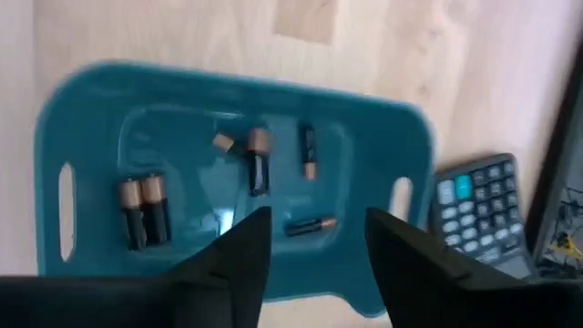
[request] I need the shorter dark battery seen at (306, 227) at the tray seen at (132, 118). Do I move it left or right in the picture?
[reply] left
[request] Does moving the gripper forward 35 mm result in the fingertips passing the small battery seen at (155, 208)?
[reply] no
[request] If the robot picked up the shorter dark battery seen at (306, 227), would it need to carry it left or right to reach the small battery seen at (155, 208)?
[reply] left
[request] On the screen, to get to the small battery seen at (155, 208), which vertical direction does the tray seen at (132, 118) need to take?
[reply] down
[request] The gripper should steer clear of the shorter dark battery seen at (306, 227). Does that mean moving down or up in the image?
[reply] up
